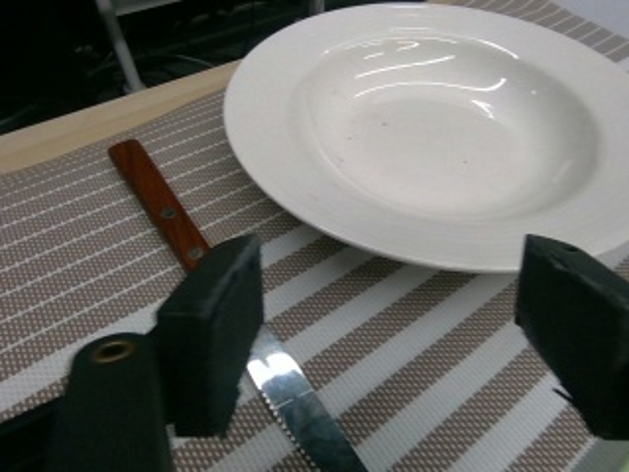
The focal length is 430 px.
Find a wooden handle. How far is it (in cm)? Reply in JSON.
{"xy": [158, 201], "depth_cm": 19.2}
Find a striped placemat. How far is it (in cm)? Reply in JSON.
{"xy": [44, 264], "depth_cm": 17.7}
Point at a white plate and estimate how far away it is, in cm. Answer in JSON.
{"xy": [449, 126], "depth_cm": 23.6}
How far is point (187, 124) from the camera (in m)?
0.243
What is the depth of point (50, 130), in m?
0.266
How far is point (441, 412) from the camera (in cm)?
14.6
